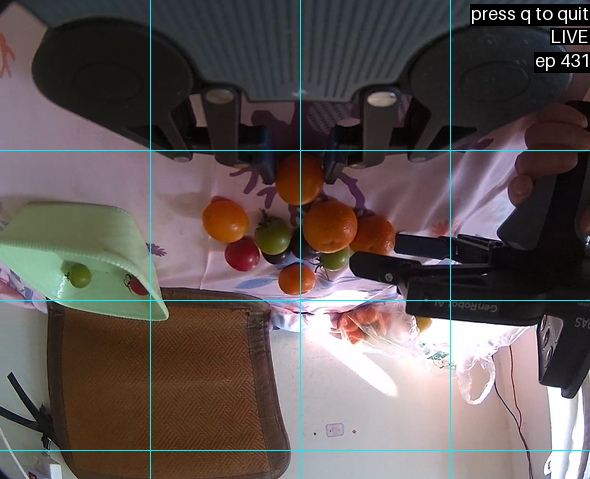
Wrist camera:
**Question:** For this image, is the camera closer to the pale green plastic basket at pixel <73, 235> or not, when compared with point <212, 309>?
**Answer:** yes

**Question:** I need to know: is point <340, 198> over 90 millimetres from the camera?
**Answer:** yes

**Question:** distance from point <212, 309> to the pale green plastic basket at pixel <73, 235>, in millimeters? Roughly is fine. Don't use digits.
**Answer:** two hundred seventy-three millimetres

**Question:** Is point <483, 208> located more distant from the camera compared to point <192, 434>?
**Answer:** no

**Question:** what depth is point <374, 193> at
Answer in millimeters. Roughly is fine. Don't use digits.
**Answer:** one hundred ninety-eight millimetres

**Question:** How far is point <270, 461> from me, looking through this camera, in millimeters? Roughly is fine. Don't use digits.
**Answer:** three hundred twenty-four millimetres

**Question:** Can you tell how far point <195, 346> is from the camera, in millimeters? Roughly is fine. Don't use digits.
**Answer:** three hundred eighty-three millimetres

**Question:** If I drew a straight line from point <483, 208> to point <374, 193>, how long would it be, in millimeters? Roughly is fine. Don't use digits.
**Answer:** one hundred nineteen millimetres

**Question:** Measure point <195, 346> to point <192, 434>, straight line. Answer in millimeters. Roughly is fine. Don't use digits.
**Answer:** one hundred forty-two millimetres

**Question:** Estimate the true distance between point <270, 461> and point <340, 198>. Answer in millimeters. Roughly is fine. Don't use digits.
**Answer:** three hundred ninety-nine millimetres

